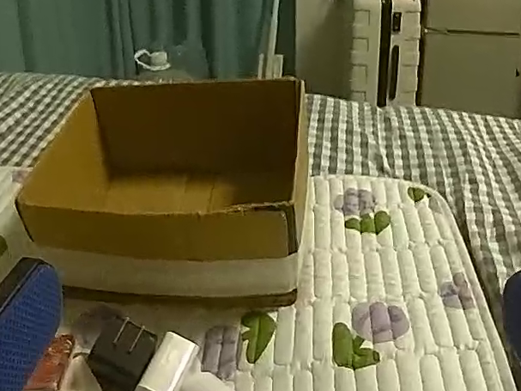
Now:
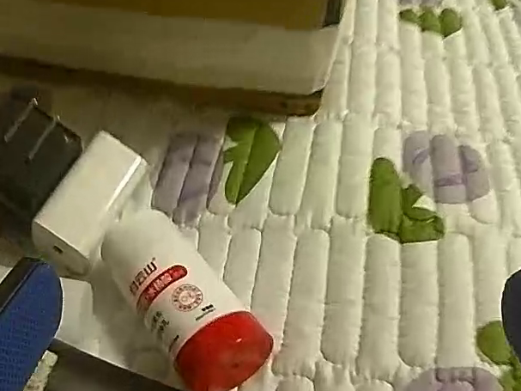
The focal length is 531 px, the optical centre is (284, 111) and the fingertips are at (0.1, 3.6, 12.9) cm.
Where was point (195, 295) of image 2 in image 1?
out of view
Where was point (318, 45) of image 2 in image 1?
[289, 264]
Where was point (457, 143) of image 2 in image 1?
[386, 306]
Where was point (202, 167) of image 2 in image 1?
[229, 345]
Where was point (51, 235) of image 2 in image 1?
out of view
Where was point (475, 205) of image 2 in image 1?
[398, 340]
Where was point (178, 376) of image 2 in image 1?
out of view
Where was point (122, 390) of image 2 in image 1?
out of view
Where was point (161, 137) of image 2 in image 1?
[201, 330]
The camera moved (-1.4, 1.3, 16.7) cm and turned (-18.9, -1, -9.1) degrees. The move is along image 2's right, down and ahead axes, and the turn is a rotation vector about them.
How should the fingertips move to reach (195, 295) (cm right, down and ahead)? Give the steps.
Match in image 1: out of view, so can't triangulate
Depth ≈ 17.9 cm
Right of the camera ≈ -3.2 cm
Down from the camera ≈ 6.5 cm
From the fingertips = (right, down, depth) - fingertips = (-3.2, 6.5, 17.9) - (0.1, 3.6, 12.9) = (-3.3, 2.9, 5.0) cm
Is that point where the fingertips would close? no
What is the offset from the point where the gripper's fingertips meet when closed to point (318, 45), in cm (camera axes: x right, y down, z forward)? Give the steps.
Match in image 1: (289, 264)
Lens distortion: too large to triangulate
Depth ≈ 23.5 cm
Right of the camera = (x - centre x) * depth / focal length = (318 - 284) * 23.5 / 531 = 1.5 cm
Down from the camera = (y - centre y) * depth / focal length = (45 - 111) * 23.5 / 531 = -2.9 cm
From the fingertips = (right, down, depth) - fingertips = (1.5, -2.9, 23.5) - (0.1, 3.6, 12.9) = (1.4, -6.5, 10.6) cm
Is that point where the fingertips would close? no
